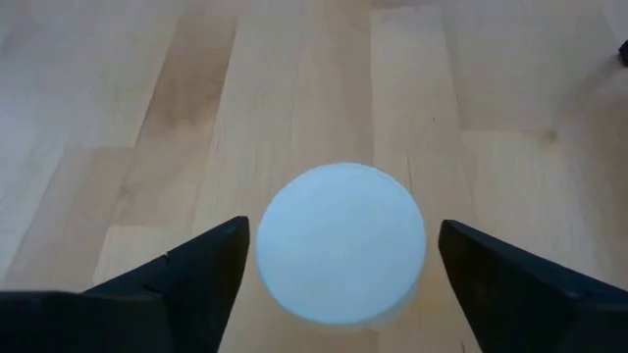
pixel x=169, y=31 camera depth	23.1 cm.
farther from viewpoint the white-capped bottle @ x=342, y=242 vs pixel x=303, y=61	Pixel x=303, y=61.
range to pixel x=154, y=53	22.3 cm.
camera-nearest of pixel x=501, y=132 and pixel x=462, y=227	Pixel x=462, y=227.
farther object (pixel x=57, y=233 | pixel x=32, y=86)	Pixel x=32, y=86.
